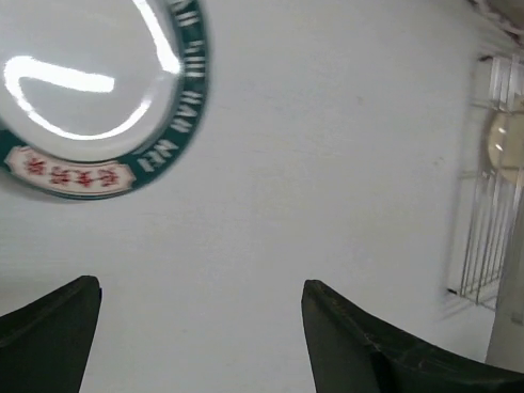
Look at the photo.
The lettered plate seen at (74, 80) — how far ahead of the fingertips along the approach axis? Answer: 16.6 centimeters
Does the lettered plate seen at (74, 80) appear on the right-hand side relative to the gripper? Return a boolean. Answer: False
